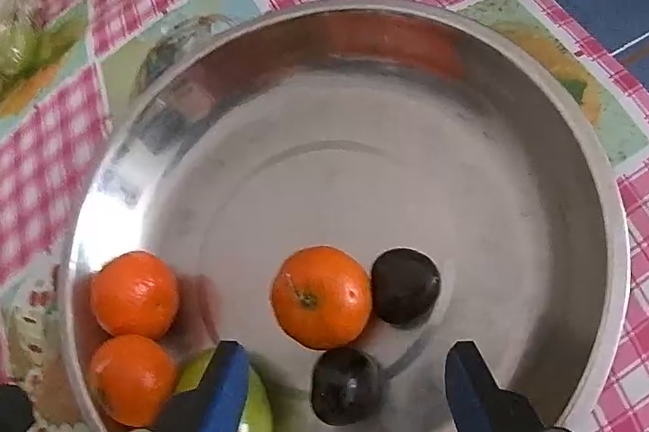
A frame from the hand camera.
Operator: Based on the image, is the dark plum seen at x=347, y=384 less than 1.2 centimetres across?
Robot: no
Operator: To drag the dark plum across to the steel bowl seen at x=368, y=128, does it go up or down in the image?
Robot: up
